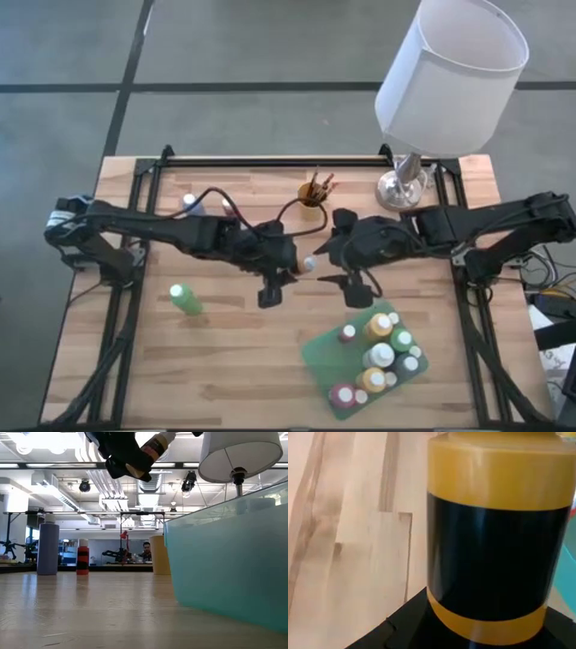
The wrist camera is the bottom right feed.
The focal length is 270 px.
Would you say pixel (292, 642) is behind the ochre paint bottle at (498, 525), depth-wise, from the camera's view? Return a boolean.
True

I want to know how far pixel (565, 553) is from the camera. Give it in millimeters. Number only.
246

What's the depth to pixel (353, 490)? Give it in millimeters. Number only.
344

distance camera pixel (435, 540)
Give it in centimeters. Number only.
6.4

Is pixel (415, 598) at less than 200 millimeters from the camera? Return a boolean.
True

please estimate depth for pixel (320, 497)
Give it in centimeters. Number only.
33.9

